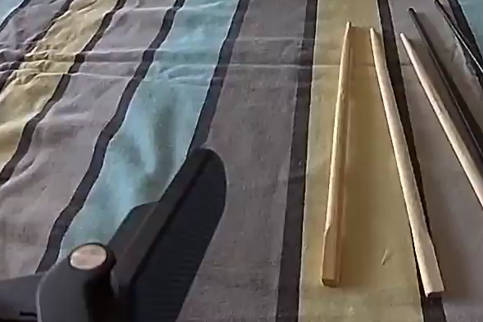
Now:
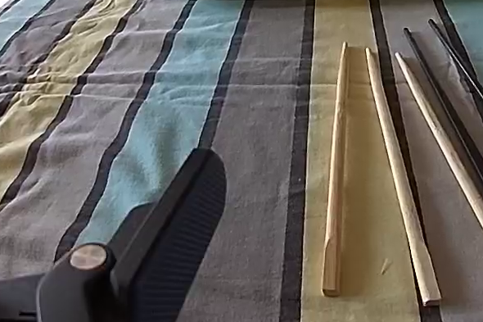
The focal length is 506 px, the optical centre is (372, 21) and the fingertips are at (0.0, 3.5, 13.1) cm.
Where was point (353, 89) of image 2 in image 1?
[357, 70]
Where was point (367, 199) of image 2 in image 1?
[369, 185]
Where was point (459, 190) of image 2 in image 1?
[464, 177]
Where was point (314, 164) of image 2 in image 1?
[315, 148]
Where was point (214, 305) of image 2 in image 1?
[209, 294]
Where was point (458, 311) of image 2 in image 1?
[460, 304]
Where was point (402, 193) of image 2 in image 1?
[405, 180]
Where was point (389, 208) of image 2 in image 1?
[391, 195]
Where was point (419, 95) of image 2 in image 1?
[424, 78]
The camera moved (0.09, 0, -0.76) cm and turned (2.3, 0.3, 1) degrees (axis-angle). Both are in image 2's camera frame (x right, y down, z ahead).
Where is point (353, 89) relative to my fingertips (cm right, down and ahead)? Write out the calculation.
Match in image 1: (357, 70)
Lens distortion: small
Corrected for the turn = (357, 70) rotated by (-2.3, -0.3, -1) degrees = (355, 91)
Disparity in x = 355 - 353 = 2 px, too small to triangulate
Estimated depth ~ 29.8 cm
Right of the camera = (x - centre x) * depth / focal length = (353 - 372) * 29.8 / 506 = -1.1 cm
Down from the camera = (y - centre y) * depth / focal length = (89 - 21) * 29.8 / 506 = 4.0 cm
From the fingertips = (right, down, depth) - fingertips = (-1.1, 4.0, 29.8) - (0.0, 3.5, 13.1) = (-1.1, 0.5, 16.7) cm
Would closing now pinch that exact spot? no
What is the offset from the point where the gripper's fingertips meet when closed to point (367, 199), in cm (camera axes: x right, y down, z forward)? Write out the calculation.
Match in image 1: (369, 185)
Lens distortion: small
Corrected for the turn = (369, 185) rotated by (-2.3, -0.3, -1) degrees = (369, 208)
Disparity in y = 208 - 199 = 9 px, too small to triangulate
Estimated depth ~ 21.8 cm
Right of the camera ~ -0.2 cm
Down from the camera ~ 8.0 cm
From the fingertips = (right, down, depth) - fingertips = (-0.2, 8.0, 21.8) - (0.0, 3.5, 13.1) = (-0.2, 4.5, 8.7) cm
Would closing now pinch that exact spot? no
